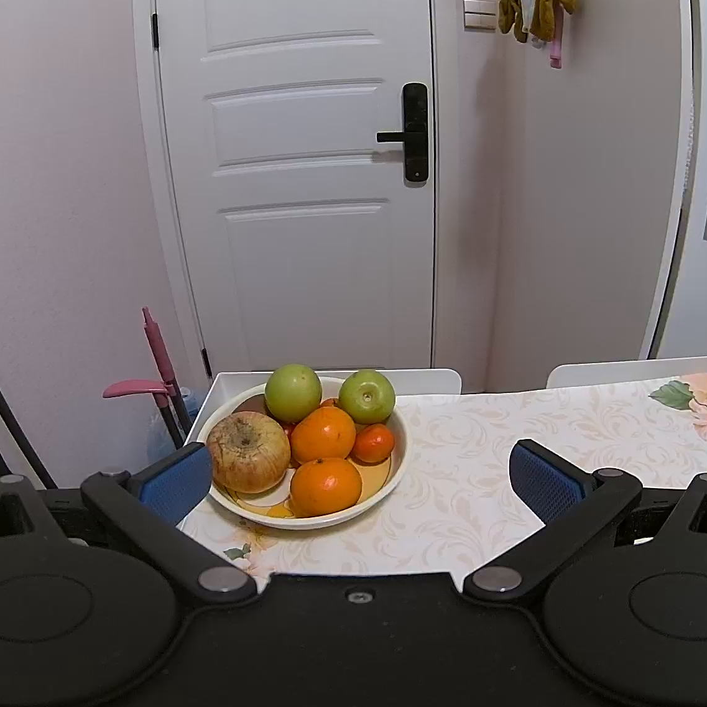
The wrinkled brownish apple at (249, 452) and the small tangerine at (372, 443) sit about 112 mm from each other.
The cream bowl at (394, 472) and the white door at (299, 158) sit about 1042 mm from each other.
In this photo, of the small tangerine at (372, 443) and the white door at (299, 158), the one closer to the camera is the small tangerine.
